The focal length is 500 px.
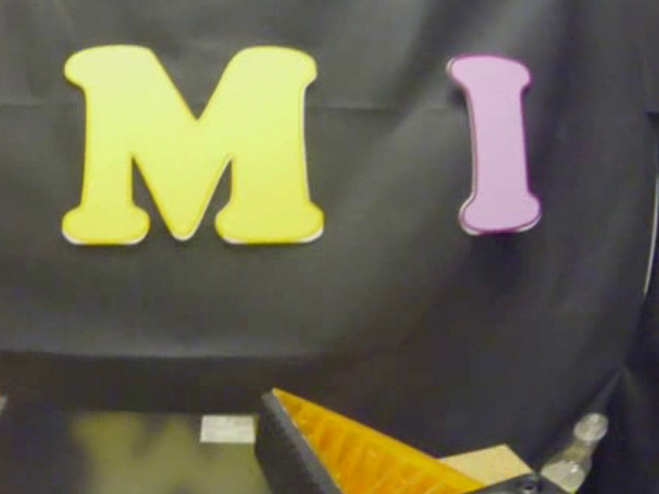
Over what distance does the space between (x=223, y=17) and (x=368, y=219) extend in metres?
0.390

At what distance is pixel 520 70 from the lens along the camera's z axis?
29.44 inches

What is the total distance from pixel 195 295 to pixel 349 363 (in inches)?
10.24

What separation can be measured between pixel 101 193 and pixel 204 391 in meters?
0.349

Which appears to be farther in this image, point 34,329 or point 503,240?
point 503,240

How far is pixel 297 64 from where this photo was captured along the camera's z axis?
0.673 meters

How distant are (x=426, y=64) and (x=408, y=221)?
10.85 inches

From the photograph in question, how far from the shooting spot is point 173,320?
0.642 meters

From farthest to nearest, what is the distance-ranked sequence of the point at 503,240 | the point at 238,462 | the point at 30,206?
the point at 503,240
the point at 30,206
the point at 238,462

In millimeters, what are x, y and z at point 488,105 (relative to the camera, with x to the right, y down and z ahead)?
(271, -239, 737)

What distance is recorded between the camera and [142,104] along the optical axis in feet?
2.007

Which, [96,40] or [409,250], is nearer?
[96,40]

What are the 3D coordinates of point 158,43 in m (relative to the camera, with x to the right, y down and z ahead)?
(-0.221, -0.327, 0.610)

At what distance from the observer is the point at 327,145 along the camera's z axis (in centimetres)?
69.5

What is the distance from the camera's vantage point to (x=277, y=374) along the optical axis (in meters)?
0.693

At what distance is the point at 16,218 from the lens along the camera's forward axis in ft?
1.841

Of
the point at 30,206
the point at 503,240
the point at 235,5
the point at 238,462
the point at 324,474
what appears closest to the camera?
the point at 324,474

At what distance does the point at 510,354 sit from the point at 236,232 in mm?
542

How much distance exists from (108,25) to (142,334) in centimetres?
50.4

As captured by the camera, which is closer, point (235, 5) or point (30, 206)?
point (30, 206)

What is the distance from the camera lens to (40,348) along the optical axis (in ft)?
1.904

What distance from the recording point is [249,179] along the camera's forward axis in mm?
666

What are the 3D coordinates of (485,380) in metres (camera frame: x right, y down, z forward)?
(0.294, 0.262, 0.816)
